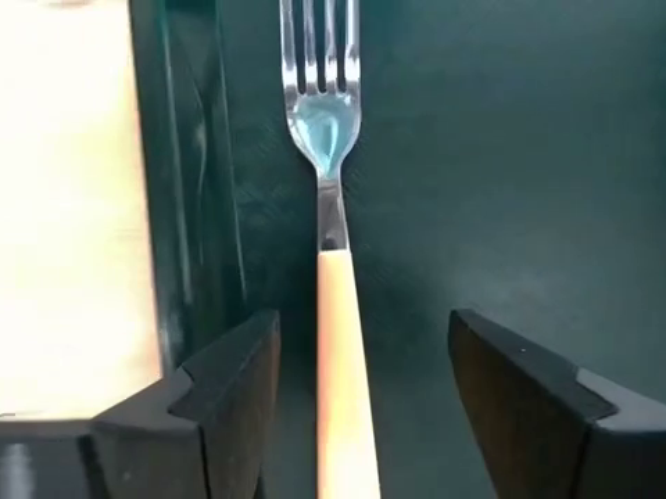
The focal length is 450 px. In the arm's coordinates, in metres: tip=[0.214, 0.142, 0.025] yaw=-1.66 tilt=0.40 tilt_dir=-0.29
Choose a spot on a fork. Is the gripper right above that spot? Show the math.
Fork: pixel (336, 277)
Spot straight below the gripper: (356, 320)
Gap right in the picture ≈ -0.006 m
Gap up in the picture ≈ 0.013 m
Picture right, in the arm's axes = (cos(yaw), sin(yaw)) = (cos(-1.66), sin(-1.66)) = (-0.089, -0.996)
Picture up, in the arm's axes = (-sin(yaw), cos(yaw)) = (0.996, -0.089)
Move = gap right * picture right + gap up * picture up = -0.006 * (-0.089, -0.996) + 0.013 * (0.996, -0.089) = (0.013, 0.005) m
Target = tip + move = (0.214, 0.142) + (0.013, 0.005) = (0.227, 0.147) m
Distance to move = sqrt(0.013^2 + 0.005^2) = 0.014 m
Lined up (within 0.02 m)? 0.014 < 0.02, so yes
